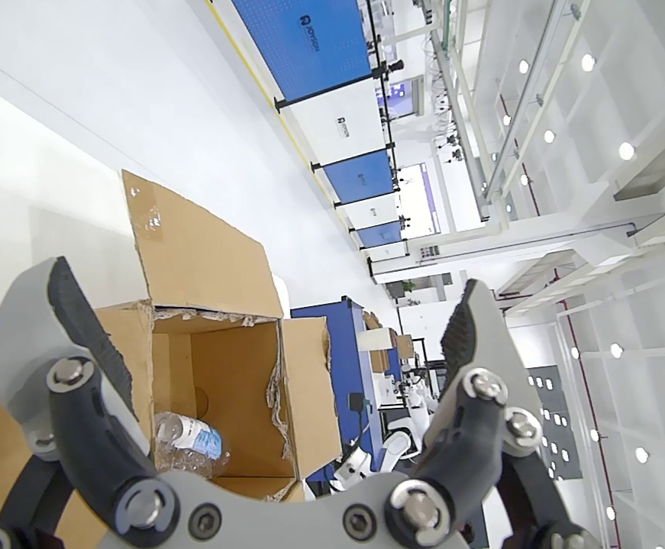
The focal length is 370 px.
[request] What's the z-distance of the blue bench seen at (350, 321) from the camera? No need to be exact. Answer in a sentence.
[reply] I'd say 1.4 metres.
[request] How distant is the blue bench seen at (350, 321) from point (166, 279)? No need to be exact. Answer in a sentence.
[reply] I'd say 1.1 metres.
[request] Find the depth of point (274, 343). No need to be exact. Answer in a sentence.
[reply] I'd say 0.6 metres.
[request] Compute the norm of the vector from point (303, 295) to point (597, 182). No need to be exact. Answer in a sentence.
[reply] It comes to 5.1 metres.
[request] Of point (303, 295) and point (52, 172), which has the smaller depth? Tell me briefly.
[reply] point (52, 172)
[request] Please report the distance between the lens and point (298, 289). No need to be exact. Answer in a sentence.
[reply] The depth is 3.4 metres.
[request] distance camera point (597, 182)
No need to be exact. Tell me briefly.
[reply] About 5.8 metres from the camera.
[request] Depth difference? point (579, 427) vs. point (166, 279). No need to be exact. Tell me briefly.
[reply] By about 7.4 metres.
